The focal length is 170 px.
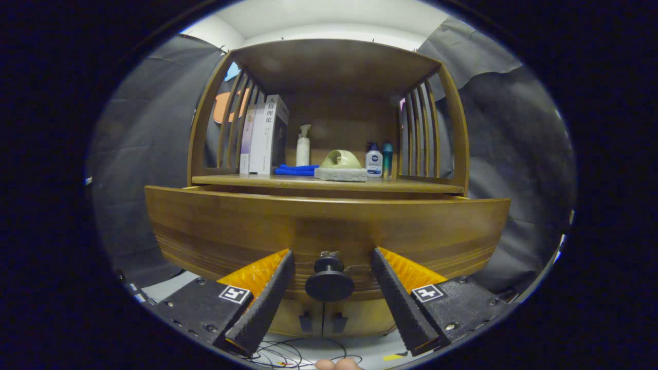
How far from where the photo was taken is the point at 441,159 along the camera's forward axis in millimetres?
866

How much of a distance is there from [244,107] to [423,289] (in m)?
0.574

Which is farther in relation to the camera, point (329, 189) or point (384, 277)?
point (329, 189)

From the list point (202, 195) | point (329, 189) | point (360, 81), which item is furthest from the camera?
point (360, 81)

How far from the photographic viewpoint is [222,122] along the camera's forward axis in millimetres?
313

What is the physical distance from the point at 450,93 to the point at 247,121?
0.549m

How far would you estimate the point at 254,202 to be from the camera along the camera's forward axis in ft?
0.455

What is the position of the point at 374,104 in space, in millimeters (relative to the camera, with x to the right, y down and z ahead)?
(162, -392, 562)

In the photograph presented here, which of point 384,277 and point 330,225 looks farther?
point 330,225

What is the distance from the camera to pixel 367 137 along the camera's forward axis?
0.583 m

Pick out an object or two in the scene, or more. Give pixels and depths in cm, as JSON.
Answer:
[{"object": "blue cap", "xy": [373, 147], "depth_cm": 55.8}]

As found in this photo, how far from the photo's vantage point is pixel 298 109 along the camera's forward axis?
1.810 feet

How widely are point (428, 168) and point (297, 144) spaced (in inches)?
16.27

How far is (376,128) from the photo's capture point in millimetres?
578

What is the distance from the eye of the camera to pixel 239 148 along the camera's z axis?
417 millimetres

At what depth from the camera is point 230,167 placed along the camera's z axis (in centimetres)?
38.4

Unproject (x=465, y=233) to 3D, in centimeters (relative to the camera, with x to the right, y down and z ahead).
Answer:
(16.6, 5.9, 15.7)

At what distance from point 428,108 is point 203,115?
1.923ft
